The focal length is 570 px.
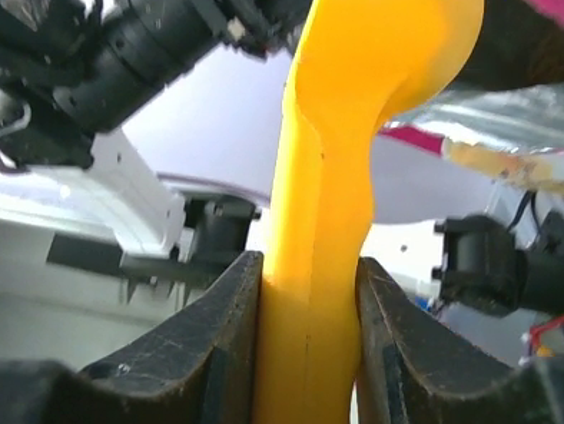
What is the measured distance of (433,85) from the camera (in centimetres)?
13.7

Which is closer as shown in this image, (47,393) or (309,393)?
(47,393)

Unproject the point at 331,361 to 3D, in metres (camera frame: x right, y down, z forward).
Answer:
(0.010, 0.030, 0.113)

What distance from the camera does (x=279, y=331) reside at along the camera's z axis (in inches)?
4.50

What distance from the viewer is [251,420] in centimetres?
11.1

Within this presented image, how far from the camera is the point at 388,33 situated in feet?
0.42

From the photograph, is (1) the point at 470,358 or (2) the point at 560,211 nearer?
(1) the point at 470,358

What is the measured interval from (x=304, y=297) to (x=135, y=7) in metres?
0.27

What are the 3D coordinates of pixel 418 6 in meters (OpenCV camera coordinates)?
(0.032, -0.048, 0.129)

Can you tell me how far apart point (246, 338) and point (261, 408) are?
1.5cm

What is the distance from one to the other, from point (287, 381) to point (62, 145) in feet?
1.05

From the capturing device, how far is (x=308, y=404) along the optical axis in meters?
0.11

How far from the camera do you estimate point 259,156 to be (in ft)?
2.62

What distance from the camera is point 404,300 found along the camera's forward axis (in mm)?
107

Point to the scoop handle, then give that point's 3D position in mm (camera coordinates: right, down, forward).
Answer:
(367, 68), at (20, -33, 127)

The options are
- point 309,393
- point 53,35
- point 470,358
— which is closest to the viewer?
point 470,358

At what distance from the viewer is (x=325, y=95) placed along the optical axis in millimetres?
127

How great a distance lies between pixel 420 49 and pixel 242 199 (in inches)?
18.83
